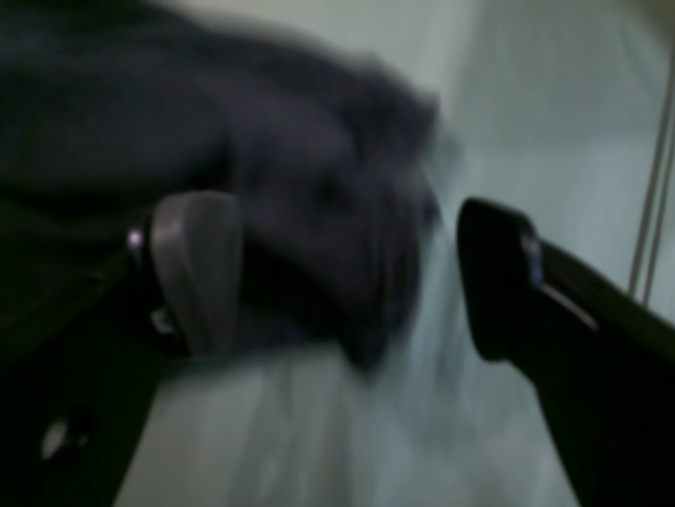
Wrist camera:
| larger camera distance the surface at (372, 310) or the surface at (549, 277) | The surface at (372, 310). |
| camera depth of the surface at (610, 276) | 207 millimeters. |
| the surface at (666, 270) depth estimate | 210 millimeters. |
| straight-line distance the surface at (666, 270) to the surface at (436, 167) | 143 millimeters. |
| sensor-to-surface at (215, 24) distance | 203 millimeters. |
